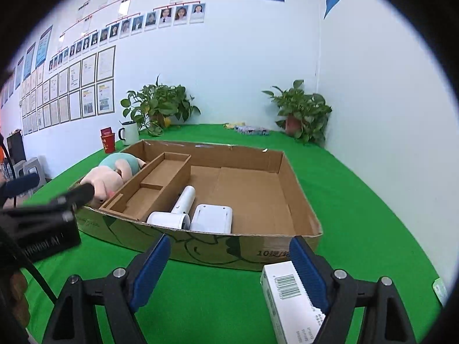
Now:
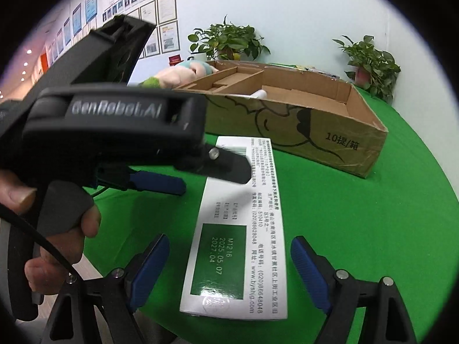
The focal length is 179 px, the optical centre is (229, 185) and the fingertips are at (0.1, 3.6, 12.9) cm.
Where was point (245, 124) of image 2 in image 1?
[176, 250]
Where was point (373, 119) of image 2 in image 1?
[307, 211]
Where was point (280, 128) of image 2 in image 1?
[211, 252]
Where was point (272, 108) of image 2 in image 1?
[200, 239]
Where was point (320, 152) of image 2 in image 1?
[253, 264]
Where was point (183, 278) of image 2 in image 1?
out of view
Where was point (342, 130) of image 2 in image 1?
[272, 246]
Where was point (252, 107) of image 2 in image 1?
[180, 237]
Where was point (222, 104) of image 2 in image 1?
[150, 232]
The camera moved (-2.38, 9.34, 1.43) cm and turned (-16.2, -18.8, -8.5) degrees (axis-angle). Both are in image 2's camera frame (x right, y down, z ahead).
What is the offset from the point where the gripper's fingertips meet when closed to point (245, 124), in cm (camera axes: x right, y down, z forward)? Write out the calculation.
Match in image 1: (176, 250)
Lens distortion: too large to triangulate
Depth by eye ≈ 23.4 cm
Right of the camera ≈ 2.1 cm
Down from the camera ≈ -8.4 cm
From the fingertips = (right, down, depth) - fingertips = (2.1, -8.4, 23.4) - (0.1, 3.6, 12.9) = (2.0, -12.0, 10.5) cm
Between the fingers? no
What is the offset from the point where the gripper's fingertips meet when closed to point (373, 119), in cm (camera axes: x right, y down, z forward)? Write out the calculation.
Match in image 1: (307, 211)
Lens distortion: too large to triangulate
Depth by eye ≈ 19.2 cm
Right of the camera ≈ 21.8 cm
Down from the camera ≈ -10.1 cm
From the fingertips = (right, down, depth) - fingertips = (21.8, -10.1, 19.2) - (0.1, 3.6, 12.9) = (21.7, -13.7, 6.3) cm
Between the fingers? no
